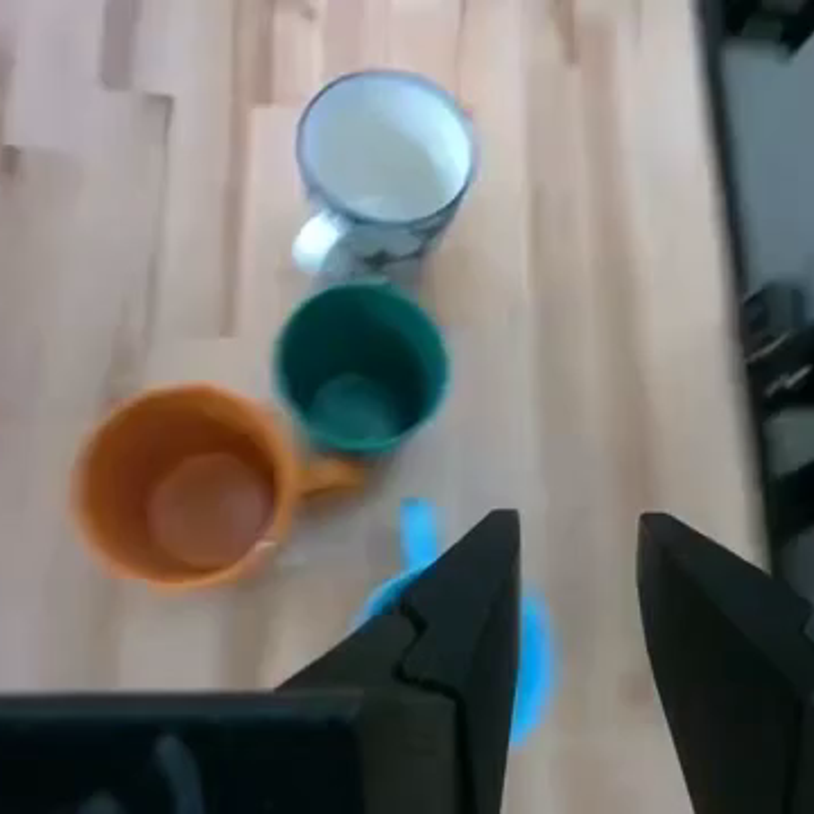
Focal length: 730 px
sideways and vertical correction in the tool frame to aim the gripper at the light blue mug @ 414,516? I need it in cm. Left 5.8 centimeters, then down 10.6 centimeters
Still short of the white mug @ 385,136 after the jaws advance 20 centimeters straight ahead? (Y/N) Y
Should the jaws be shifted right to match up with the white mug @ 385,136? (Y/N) N
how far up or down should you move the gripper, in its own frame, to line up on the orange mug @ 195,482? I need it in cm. Down 11.2 centimeters
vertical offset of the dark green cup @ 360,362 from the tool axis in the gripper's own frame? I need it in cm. Down 5.9 centimeters
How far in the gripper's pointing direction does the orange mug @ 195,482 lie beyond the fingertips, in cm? 25.6 centimeters
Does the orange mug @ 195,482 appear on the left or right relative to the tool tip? Left
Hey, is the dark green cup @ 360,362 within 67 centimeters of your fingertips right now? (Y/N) Y
